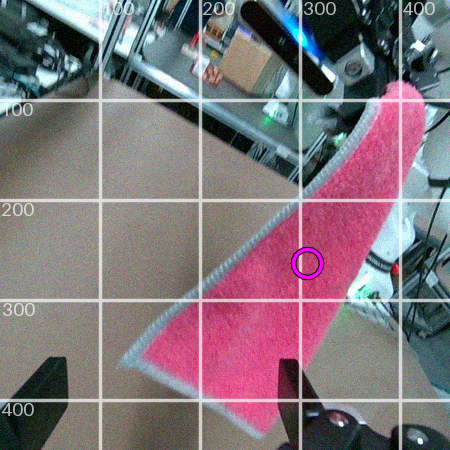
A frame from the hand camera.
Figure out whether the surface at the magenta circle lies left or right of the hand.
right
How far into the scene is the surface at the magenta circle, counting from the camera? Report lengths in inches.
6.8 inches
